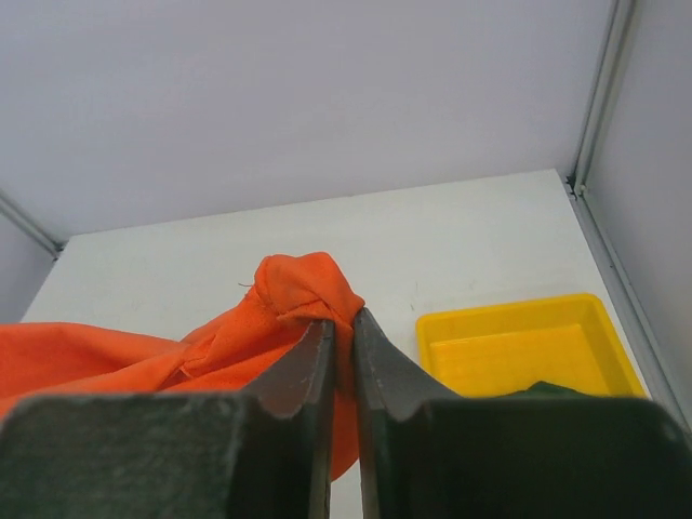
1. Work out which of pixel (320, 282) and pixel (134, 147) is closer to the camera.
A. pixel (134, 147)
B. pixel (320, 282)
B. pixel (320, 282)
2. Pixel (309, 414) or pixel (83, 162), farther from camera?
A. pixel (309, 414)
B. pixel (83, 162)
B. pixel (83, 162)
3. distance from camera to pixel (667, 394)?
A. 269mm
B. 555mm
B. 555mm
